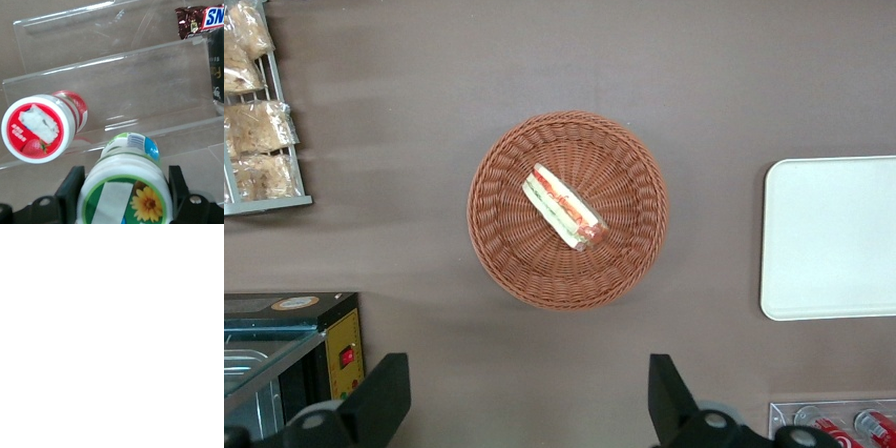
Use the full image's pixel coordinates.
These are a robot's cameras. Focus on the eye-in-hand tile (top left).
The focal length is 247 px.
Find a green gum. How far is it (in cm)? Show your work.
Pixel: (122, 205)
Endpoints: (81, 188), (168, 188)
Size in the image = 168 - 81 = 87 px
Real size ≈ 4.7 cm
Depth = focal length × real size / size in the image = 247 × 4.7 / 87 = 13.3 cm
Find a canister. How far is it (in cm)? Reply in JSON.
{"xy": [39, 127], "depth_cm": 19.2}
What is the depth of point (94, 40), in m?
0.358
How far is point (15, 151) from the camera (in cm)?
19.4
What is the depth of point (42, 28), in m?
0.357
